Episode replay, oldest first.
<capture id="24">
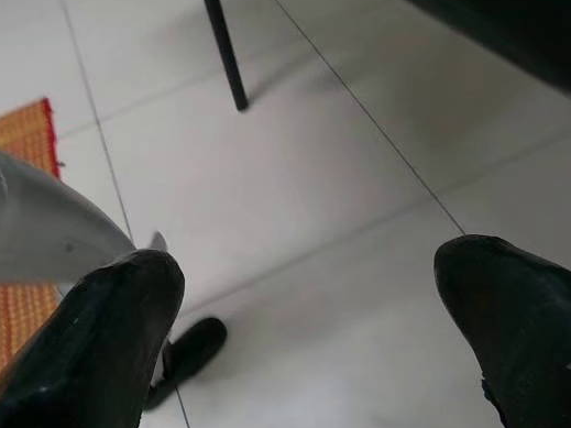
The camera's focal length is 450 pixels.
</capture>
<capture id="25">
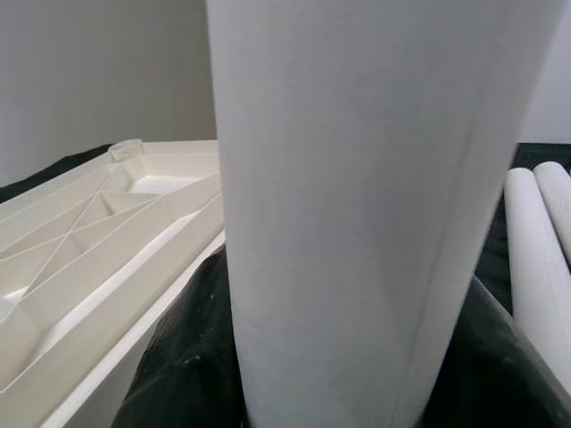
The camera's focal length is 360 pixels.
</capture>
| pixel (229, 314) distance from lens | 61 mm. |
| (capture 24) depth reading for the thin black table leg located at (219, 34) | 845 mm. |
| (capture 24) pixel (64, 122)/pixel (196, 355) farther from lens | Pixel (64, 122). |
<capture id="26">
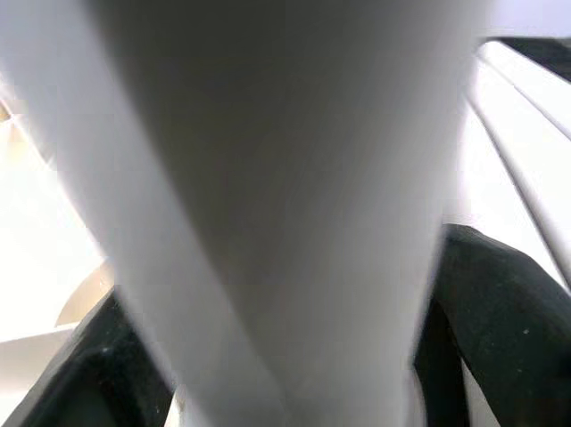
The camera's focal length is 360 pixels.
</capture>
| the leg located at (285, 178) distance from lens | 58 mm. |
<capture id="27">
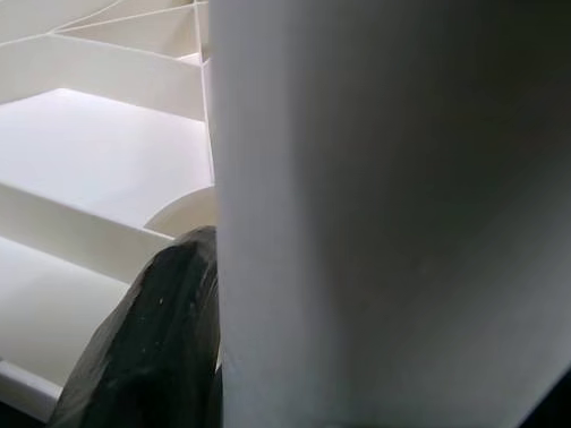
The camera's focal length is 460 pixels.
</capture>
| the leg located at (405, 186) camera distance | 58 mm. |
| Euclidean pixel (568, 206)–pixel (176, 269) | 56 mm. |
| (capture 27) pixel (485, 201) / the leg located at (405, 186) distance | 10 mm. |
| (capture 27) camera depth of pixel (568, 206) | 61 mm. |
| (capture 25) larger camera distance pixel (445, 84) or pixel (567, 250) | Pixel (567, 250). |
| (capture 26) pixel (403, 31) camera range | 73 mm. |
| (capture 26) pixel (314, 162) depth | 56 mm. |
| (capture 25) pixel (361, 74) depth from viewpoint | 45 mm. |
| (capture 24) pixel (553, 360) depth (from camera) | 67 mm. |
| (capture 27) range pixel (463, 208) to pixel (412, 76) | 18 mm. |
